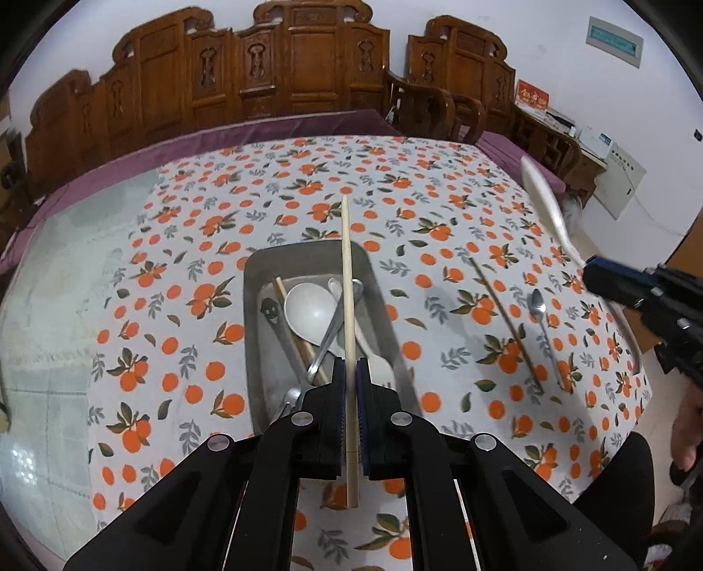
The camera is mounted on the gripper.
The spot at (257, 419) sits 177 millimetres from the camera.
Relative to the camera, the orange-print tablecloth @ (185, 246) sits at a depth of 327 millimetres.
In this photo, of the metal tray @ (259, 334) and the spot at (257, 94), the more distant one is the spot at (257, 94).
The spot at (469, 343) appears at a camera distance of 278 millimetres.
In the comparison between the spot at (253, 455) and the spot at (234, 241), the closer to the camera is the spot at (253, 455).
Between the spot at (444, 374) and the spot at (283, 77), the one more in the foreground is the spot at (444, 374).
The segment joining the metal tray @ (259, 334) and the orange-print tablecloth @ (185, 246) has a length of 192 millimetres.
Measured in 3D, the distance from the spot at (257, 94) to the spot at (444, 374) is 1248 millimetres.
